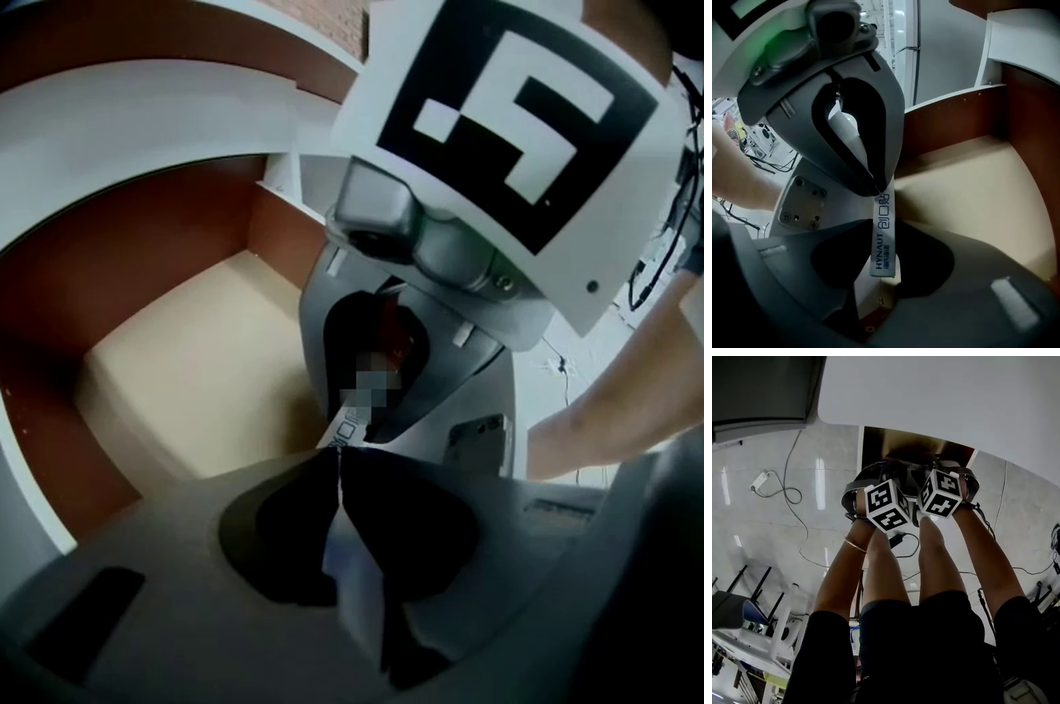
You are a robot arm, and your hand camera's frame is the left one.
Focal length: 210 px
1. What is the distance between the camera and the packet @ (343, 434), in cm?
Maybe 13.6 centimeters.
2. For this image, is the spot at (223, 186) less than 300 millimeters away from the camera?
yes
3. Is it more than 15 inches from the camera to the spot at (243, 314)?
no
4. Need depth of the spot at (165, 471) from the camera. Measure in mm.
Depth: 121 millimeters.
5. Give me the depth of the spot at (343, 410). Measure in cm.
14.1 centimeters or so.
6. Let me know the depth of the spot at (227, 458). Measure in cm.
Its depth is about 15.3 centimeters.
